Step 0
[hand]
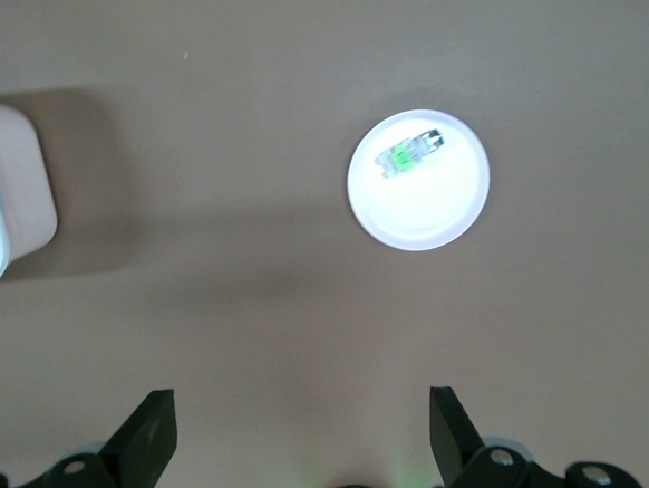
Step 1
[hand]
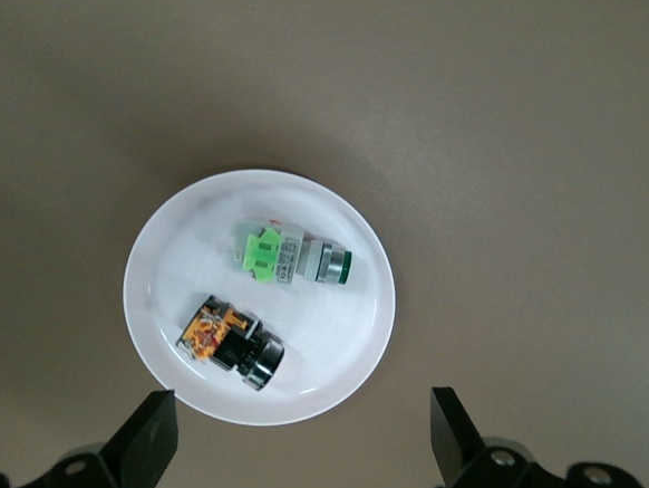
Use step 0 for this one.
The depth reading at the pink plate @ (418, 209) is 58.9 cm.
